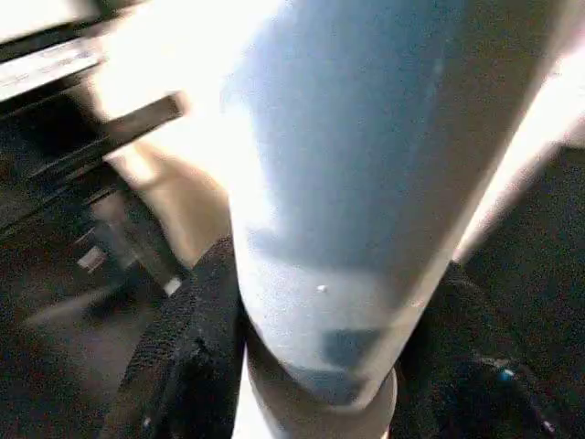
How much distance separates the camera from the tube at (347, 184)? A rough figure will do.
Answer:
around 5 centimeters
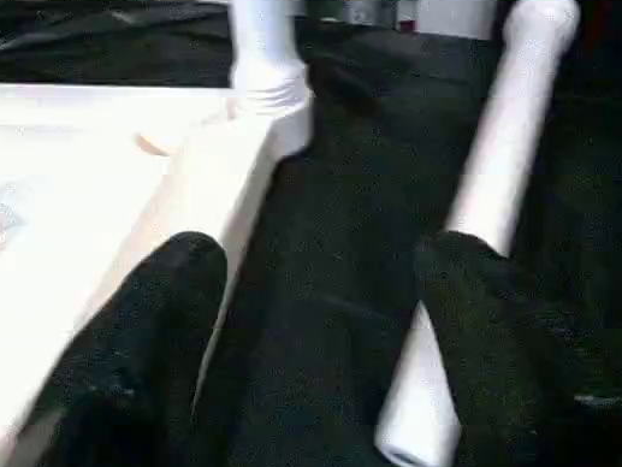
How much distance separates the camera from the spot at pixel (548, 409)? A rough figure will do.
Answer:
around 7 centimeters
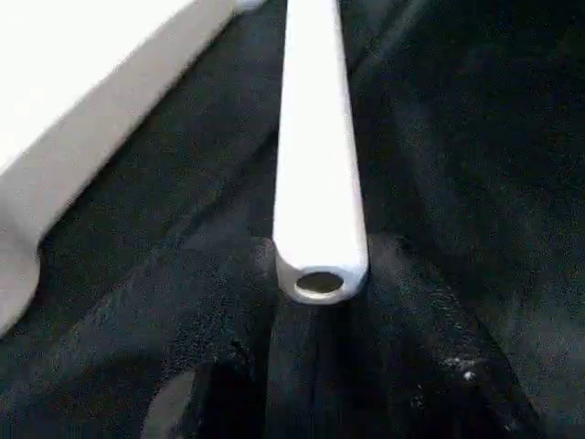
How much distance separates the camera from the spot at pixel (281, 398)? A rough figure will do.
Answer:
around 12 centimeters
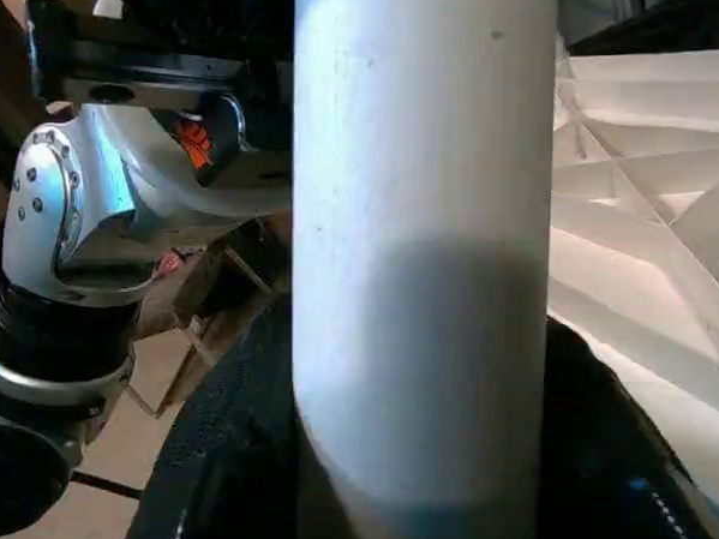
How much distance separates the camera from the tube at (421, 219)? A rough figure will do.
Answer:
around 6 centimeters
